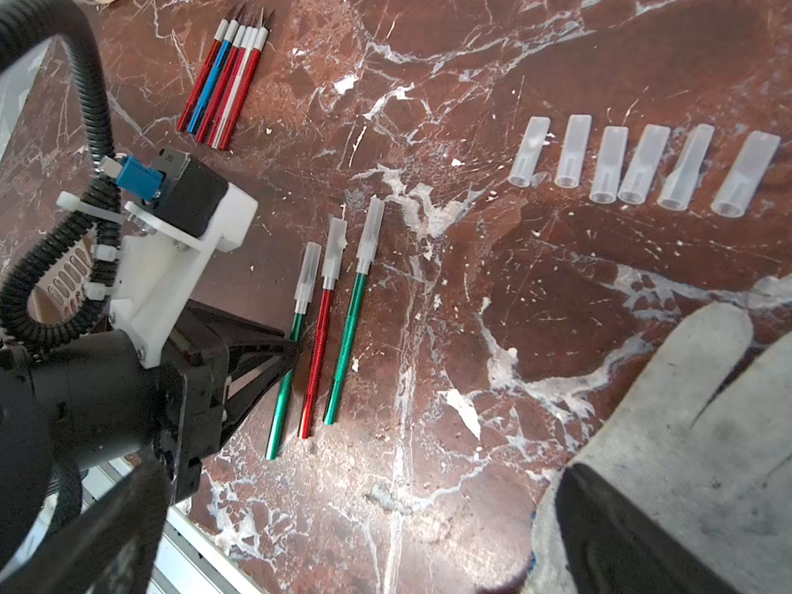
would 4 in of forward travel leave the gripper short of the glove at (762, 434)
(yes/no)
No
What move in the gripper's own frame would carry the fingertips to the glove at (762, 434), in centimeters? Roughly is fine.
right by 17, then down by 5, then forward by 6
